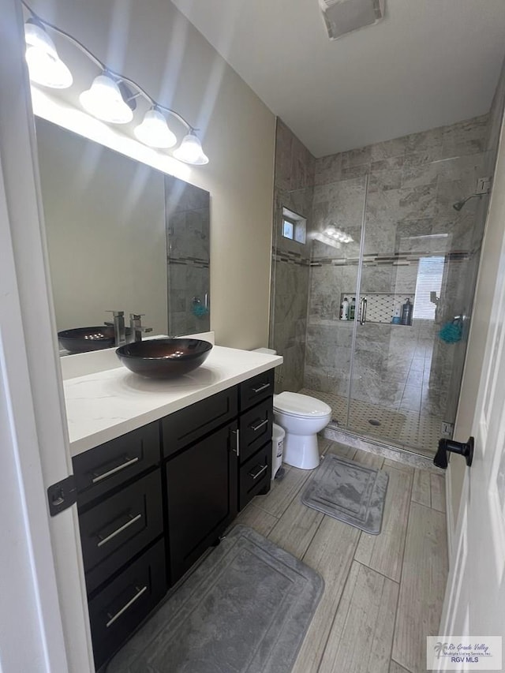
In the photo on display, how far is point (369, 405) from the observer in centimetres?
297

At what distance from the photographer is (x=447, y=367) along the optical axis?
2.55 m

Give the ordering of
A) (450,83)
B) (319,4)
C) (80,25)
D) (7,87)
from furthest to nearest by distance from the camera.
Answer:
(450,83)
(319,4)
(80,25)
(7,87)

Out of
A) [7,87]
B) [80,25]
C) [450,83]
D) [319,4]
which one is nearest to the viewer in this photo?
[7,87]

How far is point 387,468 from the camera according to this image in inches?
81.8

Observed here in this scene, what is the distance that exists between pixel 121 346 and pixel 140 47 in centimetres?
139

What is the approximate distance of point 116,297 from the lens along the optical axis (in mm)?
1355

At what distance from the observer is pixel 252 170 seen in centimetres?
209

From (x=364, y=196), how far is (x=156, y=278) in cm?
233

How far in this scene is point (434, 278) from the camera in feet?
8.64

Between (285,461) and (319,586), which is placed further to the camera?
(285,461)

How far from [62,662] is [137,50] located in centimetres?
206

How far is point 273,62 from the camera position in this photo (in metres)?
1.75

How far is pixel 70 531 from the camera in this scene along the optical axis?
51 cm

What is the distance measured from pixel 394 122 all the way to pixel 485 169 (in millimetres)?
837

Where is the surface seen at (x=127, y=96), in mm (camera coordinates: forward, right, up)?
(1197, -538, 1032)

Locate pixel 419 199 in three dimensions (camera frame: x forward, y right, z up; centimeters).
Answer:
(258, 155, 127)

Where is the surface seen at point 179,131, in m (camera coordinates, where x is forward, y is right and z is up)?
(1.52, -0.40, 1.12)

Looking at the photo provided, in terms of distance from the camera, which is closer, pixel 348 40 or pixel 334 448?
pixel 348 40

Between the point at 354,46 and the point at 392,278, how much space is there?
184 cm

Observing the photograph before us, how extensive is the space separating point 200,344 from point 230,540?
3.39ft

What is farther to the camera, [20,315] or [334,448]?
[334,448]

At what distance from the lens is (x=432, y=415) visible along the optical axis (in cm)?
266
